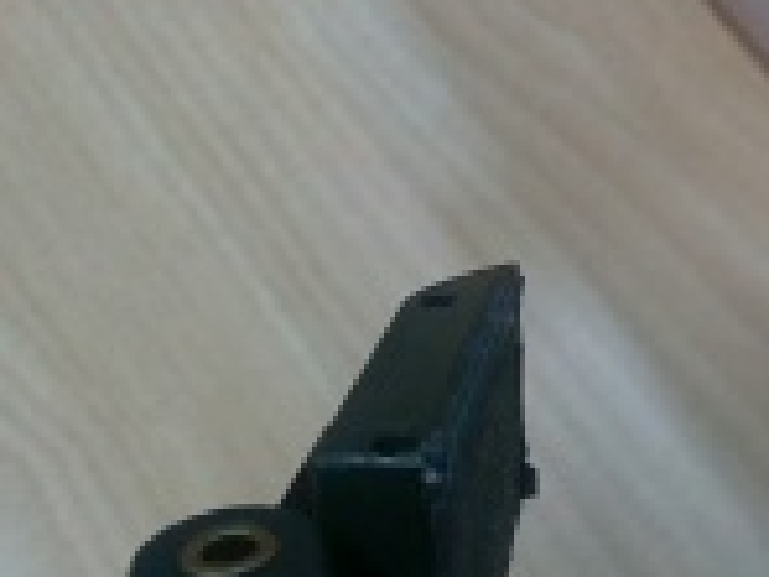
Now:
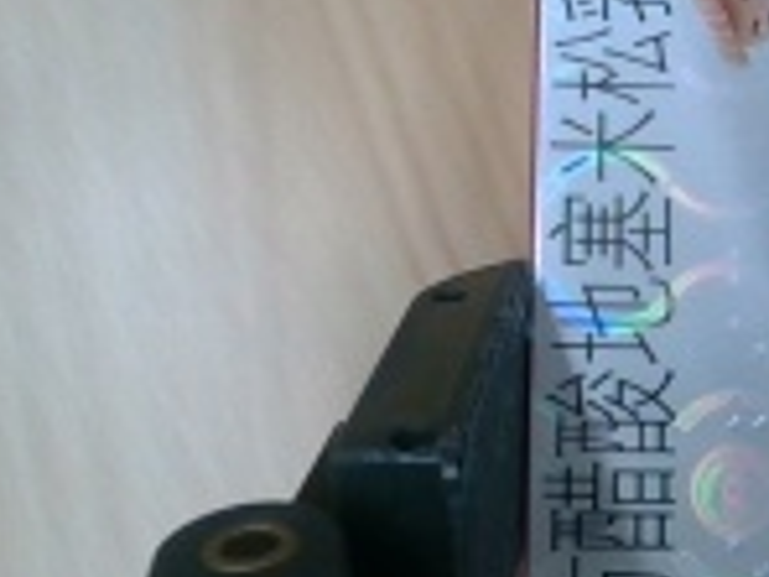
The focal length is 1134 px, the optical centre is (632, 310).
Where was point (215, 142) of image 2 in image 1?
out of view
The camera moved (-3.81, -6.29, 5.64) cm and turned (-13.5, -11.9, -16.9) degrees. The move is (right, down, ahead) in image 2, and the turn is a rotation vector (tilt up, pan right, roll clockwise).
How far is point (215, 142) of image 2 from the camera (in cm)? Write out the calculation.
Same point in image 1: out of view, so can't triangulate
Estimated depth ≈ 12.9 cm
